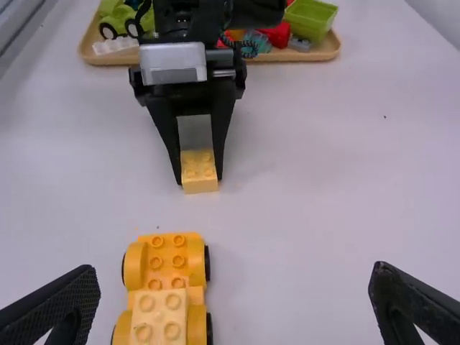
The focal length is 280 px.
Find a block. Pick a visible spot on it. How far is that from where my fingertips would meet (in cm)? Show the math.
Where the fingertips would meet: at (233, 279), depth ≈ 9.5 cm
Block: at (198, 165), depth ≈ 25.8 cm
Forward = object depth - fingertip depth = 25.8 - 9.5 = 16.3 cm
Right of the fingertips ≈ -3.0 cm
Down from the fingertips ≈ -4.4 cm
Distance = sqrt(forward^2 + right^2 + down^2) = sqrt(16.3^2 + (-3.0)^2 + (-4.4)^2) = 17.1 cm
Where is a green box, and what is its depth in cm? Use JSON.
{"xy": [310, 17], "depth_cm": 42.0}
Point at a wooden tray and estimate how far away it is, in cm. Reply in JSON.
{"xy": [328, 49], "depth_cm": 41.8}
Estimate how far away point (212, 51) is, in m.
0.192
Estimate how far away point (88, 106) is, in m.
0.336
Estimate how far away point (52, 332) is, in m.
0.082
